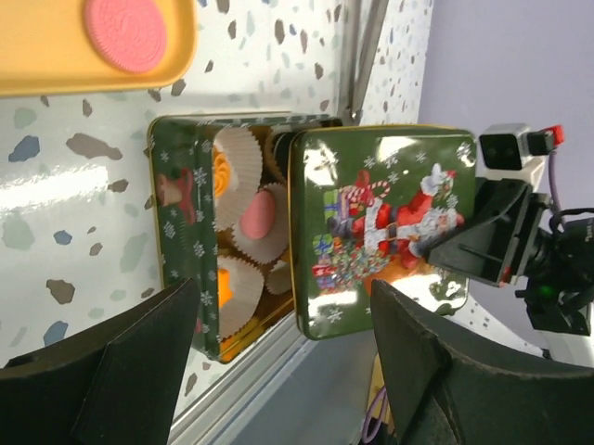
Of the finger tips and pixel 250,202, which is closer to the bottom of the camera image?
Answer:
the finger tips
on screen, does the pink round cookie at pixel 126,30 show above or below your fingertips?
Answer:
above
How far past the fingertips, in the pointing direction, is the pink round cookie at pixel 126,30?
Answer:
~12.4 cm
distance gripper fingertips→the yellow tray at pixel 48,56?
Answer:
~15.4 cm
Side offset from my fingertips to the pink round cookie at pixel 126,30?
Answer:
8.4 cm left
